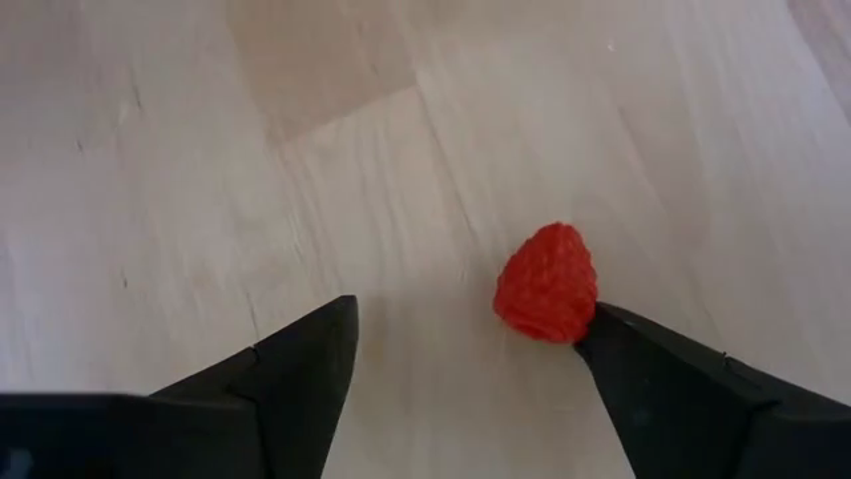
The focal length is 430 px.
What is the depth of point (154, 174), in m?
0.12
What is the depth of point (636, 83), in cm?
10.4
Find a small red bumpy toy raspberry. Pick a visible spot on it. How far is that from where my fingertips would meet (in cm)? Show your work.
Where the fingertips would meet: pixel (469, 319), depth ≈ 11.0 cm
Small red bumpy toy raspberry: pixel (545, 282), depth ≈ 9.0 cm
Forward = object depth − fingertip depth = 9.0 − 11.0 = -2.0 cm
Right of the fingertips ≈ 1.4 cm
Down from the fingertips ≈ -1.1 cm
Straight-line distance = √(forward² + right² + down²) = √((-2.0)² + 1.4² + (-1.1)²) = 2.7 cm
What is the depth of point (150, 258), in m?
0.12
